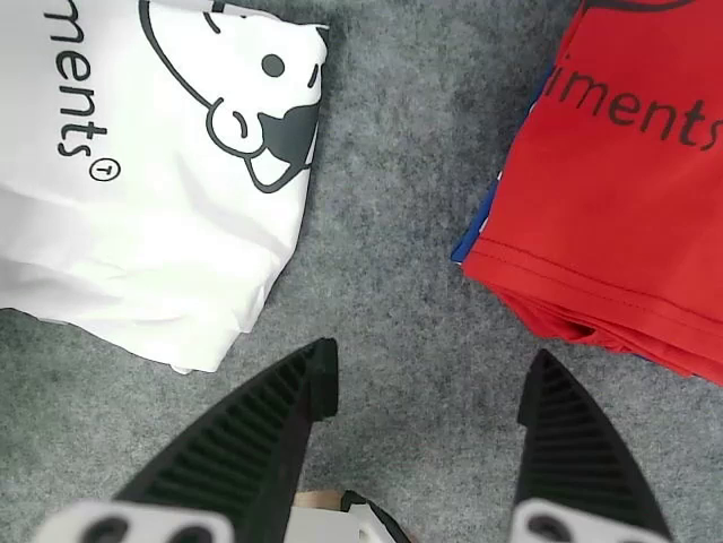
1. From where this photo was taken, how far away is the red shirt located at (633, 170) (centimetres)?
20.2
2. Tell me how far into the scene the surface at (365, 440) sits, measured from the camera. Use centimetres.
26.9
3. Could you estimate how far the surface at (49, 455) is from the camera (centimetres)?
26.8
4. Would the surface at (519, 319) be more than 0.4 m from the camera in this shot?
No.
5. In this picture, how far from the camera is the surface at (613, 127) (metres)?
0.201
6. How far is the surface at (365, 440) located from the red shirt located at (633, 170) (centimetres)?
18.0
